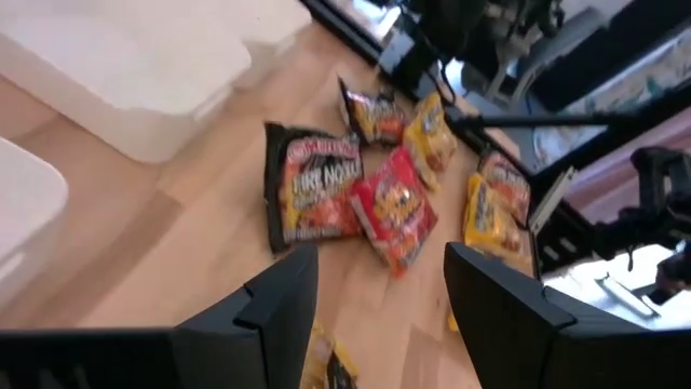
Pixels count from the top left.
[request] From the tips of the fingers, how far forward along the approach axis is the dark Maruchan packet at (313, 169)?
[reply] About 10.1 inches, forward only.
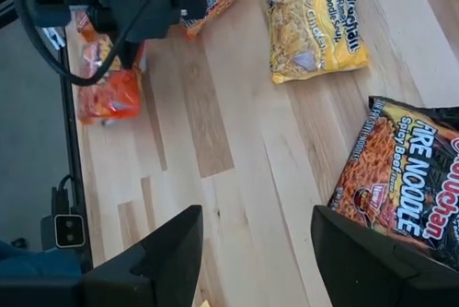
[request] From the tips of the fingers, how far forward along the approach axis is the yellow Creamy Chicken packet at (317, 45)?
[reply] About 10.2 inches, forward only.
